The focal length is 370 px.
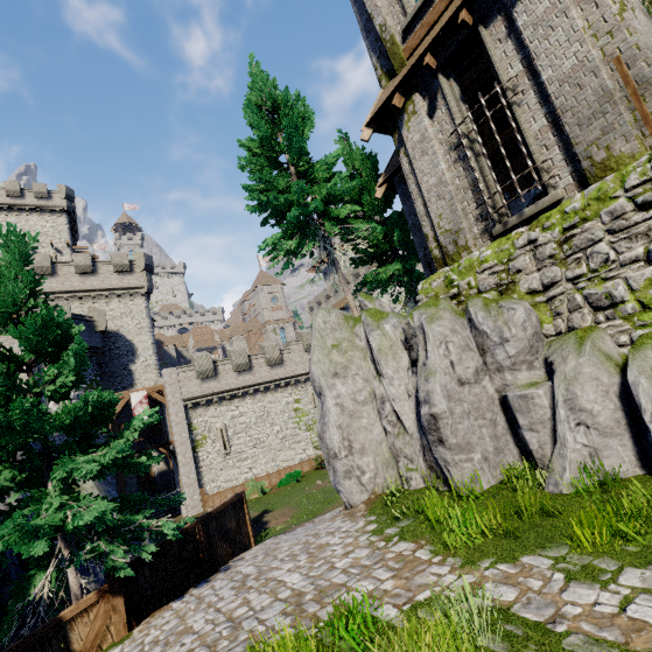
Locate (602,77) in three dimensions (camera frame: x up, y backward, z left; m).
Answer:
(4.84, -7.25, -5.39)

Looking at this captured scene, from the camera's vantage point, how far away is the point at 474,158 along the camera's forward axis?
32.4 feet

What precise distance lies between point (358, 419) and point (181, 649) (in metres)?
6.53

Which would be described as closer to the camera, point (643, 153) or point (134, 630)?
point (643, 153)

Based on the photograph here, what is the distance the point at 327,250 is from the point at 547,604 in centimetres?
1399

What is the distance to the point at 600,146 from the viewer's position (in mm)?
7414

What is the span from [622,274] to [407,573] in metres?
6.42

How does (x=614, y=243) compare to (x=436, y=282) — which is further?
(x=436, y=282)

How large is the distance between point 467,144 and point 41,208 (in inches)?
2044

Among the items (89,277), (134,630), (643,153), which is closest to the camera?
(643,153)

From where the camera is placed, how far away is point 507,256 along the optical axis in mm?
8997

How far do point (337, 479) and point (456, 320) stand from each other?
514 cm

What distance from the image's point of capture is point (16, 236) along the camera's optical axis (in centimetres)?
1004

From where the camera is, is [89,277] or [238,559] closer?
[238,559]

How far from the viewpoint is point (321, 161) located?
15.9 m

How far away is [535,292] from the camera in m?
8.42

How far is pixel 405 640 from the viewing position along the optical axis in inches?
125

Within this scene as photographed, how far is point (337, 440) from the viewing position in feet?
33.5

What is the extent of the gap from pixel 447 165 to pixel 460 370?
19.9 ft

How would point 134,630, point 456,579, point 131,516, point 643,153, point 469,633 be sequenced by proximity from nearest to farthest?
point 469,633, point 456,579, point 643,153, point 134,630, point 131,516

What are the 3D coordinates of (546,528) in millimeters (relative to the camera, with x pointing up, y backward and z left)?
(-2803, -5173, -3048)

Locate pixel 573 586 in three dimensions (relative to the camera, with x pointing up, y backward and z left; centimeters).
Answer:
(-271, -390, -258)

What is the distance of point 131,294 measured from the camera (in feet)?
115
